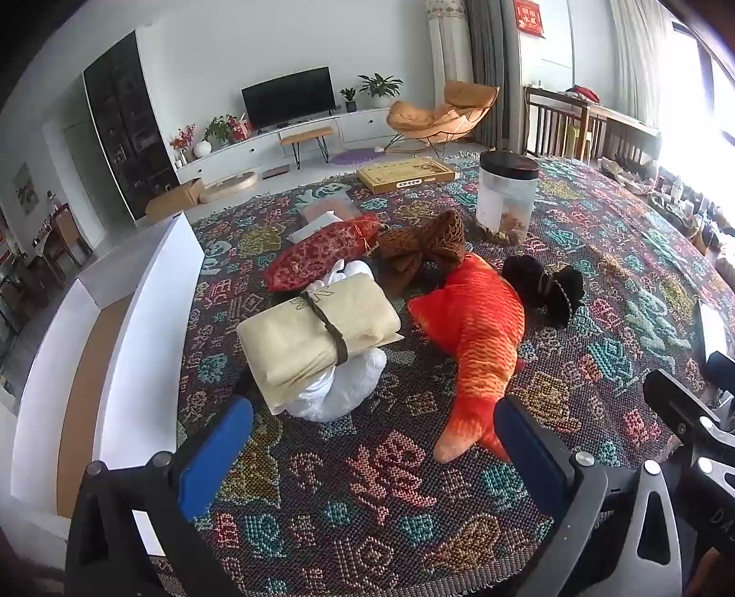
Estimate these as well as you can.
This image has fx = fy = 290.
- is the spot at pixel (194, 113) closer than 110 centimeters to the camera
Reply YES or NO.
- NO.
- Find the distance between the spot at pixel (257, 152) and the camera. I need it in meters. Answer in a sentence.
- Relative to the camera, the spot at pixel (257, 152) sits at a depth of 2.480 meters.
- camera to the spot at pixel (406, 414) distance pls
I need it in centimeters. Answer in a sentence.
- Seen from the camera, the spot at pixel (406, 414) lies at a depth of 22.8 centimeters.
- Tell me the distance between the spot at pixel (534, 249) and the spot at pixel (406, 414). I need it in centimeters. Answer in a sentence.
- The spot at pixel (534, 249) and the spot at pixel (406, 414) are 30.6 centimeters apart.
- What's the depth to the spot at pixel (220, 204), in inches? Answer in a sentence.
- The distance from the camera to the spot at pixel (220, 204) is 88.5 inches.
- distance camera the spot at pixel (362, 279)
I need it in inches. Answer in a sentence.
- The spot at pixel (362, 279) has a depth from the camera of 8.8 inches.
